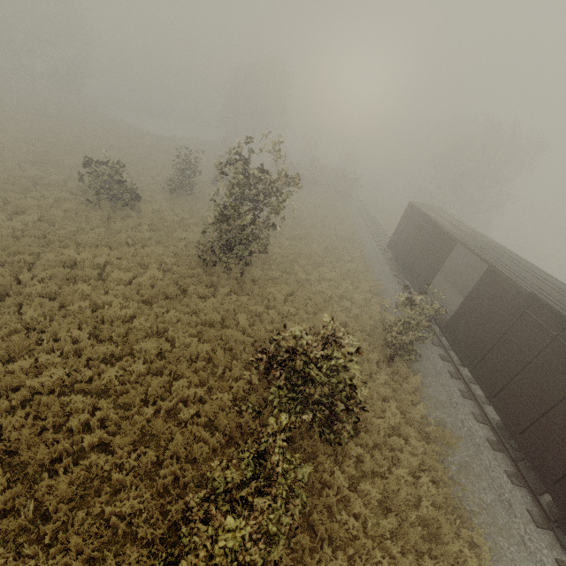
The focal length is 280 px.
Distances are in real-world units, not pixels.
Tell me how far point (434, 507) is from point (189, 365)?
26.9 ft

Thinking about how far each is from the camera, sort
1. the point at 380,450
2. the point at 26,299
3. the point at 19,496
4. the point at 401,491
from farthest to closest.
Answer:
the point at 26,299, the point at 380,450, the point at 401,491, the point at 19,496

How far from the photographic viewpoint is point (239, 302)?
1283 cm

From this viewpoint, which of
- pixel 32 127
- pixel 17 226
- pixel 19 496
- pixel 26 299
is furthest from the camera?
pixel 32 127

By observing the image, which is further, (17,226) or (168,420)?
(17,226)

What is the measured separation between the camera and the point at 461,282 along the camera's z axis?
1775 cm

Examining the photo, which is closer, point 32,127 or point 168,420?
point 168,420

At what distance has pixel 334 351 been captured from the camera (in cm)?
715

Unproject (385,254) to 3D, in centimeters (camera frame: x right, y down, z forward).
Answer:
(868, -244, 2405)

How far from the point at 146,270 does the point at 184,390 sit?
7.00 m

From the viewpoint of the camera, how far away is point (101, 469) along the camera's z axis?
6.51 meters

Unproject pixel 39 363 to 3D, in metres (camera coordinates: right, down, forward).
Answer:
(-6.63, 2.18, 7.70)

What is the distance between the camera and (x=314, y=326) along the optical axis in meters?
13.2

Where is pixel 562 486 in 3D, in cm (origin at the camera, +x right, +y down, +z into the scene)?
(697, 507, 704)

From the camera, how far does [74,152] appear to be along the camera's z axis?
24.0 metres

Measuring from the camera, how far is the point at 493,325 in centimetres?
1038

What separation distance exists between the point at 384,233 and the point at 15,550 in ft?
103

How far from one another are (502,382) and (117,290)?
574 inches

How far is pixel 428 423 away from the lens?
401 inches

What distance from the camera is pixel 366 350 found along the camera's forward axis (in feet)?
41.6

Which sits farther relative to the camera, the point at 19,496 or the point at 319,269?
the point at 319,269

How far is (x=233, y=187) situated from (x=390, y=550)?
11824 millimetres
